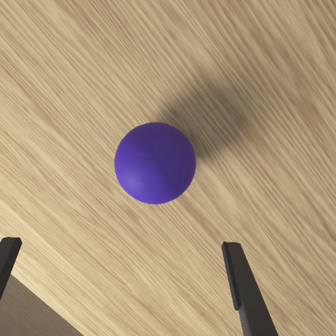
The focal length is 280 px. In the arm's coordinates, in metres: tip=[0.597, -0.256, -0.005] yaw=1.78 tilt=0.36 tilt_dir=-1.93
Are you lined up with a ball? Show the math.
Ball: pixel (155, 163)
Where the gripper would land: (161, 169)
Error right in the image ≈ -0.004 m
Error up in the image ≈ 0.004 m
Image right, in the arm's axes = (cos(yaw), sin(yaw)) = (cos(1.78), sin(1.78)) = (-0.208, 0.978)
Image up, in the arm's axes = (-sin(yaw), cos(yaw)) = (-0.978, -0.208)
Move = error right × image right + error up × image up = -0.004 × (-0.208, 0.978) + 0.004 × (-0.978, -0.208) = (-0.003, -0.005) m
New position = tip + move = (0.597, -0.256) + (-0.003, -0.005) = (0.594, -0.261) m
Distance to move = √((-0.003)² + (-0.005)²) = 0.006 m
Lined up (within 0.02 m)? 0.006 < 0.02, so yes
